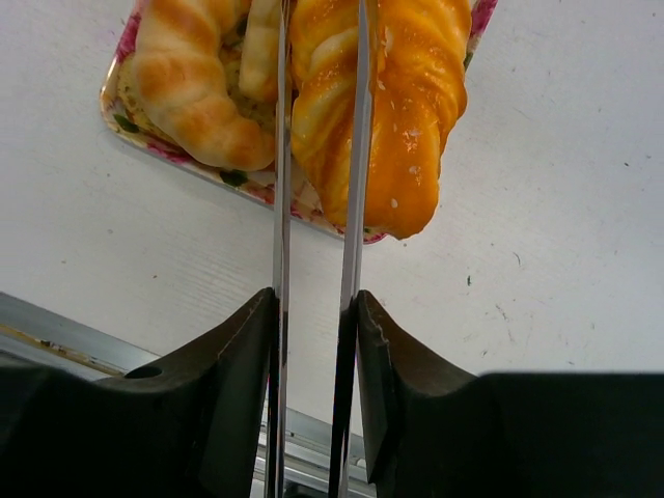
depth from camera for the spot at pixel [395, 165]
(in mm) 148 millimeters
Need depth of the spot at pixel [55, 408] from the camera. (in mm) 38 millimeters
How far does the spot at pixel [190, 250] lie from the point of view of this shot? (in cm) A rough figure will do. 29 centimeters
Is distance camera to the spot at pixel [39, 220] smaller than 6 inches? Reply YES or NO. NO
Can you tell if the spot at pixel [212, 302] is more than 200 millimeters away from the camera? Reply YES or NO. YES
